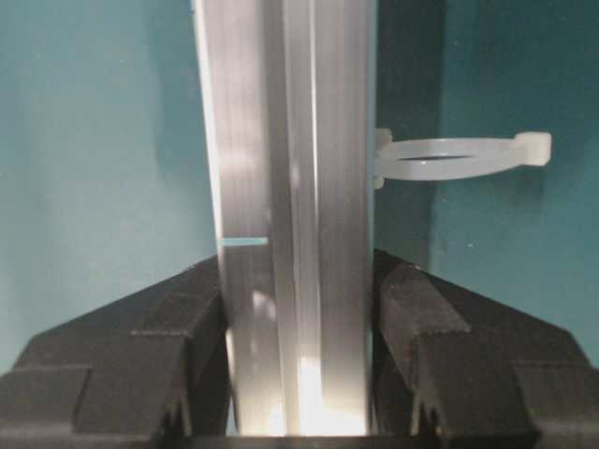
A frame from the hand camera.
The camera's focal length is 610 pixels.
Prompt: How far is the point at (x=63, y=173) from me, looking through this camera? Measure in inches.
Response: 6.7in

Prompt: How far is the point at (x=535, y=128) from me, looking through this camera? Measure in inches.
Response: 6.3in

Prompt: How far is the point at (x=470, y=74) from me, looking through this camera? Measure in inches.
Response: 6.1in

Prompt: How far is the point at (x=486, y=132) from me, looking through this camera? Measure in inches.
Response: 6.3in

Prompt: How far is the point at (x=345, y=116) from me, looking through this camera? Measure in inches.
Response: 4.1in

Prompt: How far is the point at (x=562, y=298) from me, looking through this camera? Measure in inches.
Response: 7.2in

